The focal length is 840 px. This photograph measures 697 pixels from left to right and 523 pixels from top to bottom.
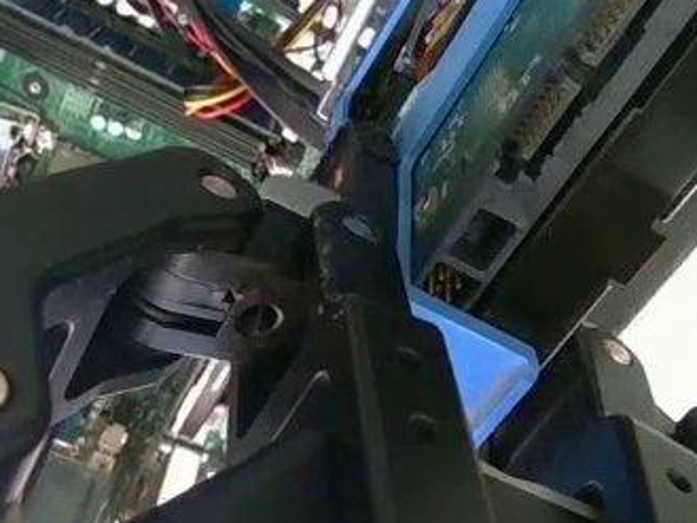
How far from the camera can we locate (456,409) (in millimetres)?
85

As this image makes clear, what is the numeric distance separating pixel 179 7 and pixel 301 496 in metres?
0.253

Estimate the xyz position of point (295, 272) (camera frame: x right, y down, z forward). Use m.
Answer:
(-0.007, 0.001, 0.114)

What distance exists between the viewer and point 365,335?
0.089m

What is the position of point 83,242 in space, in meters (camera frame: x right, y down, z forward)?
(-0.027, -0.002, 0.088)

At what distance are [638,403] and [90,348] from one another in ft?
0.234

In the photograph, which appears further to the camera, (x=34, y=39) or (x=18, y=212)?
(x=34, y=39)

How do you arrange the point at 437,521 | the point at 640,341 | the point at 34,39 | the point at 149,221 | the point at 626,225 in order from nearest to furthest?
the point at 437,521
the point at 149,221
the point at 626,225
the point at 34,39
the point at 640,341

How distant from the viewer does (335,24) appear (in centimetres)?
30.1

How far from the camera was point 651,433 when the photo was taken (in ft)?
0.323

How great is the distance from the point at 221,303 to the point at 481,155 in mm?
45

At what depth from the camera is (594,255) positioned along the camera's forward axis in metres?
0.122

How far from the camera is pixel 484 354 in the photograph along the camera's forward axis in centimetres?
12.0

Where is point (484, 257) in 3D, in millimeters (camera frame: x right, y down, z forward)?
(20, -1, 126)

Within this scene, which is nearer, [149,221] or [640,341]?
[149,221]

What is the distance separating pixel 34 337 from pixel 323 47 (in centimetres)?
24.5

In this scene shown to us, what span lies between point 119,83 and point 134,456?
203mm

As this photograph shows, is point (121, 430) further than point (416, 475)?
Yes

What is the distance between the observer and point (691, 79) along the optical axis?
10.9 cm

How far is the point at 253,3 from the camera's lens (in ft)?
1.146

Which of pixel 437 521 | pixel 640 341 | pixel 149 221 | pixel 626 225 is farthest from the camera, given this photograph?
pixel 640 341

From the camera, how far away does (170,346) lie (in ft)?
0.345

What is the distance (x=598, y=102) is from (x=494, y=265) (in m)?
0.028
